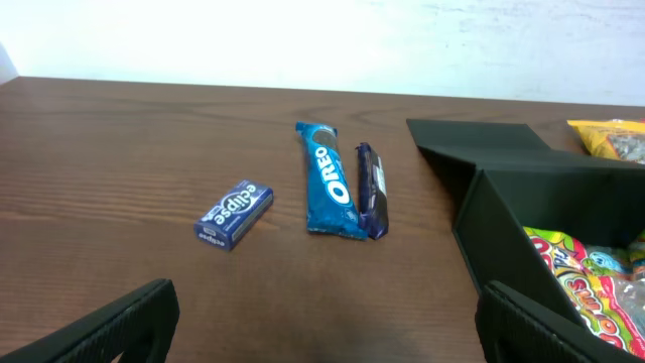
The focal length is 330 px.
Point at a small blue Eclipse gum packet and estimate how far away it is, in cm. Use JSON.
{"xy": [225, 223], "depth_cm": 29.6}
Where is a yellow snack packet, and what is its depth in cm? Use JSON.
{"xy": [612, 137], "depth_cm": 44.7}
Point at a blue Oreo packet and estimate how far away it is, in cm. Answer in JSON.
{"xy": [333, 216], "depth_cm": 30.0}
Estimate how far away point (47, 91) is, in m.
0.546
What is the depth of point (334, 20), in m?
0.563
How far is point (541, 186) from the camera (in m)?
0.294
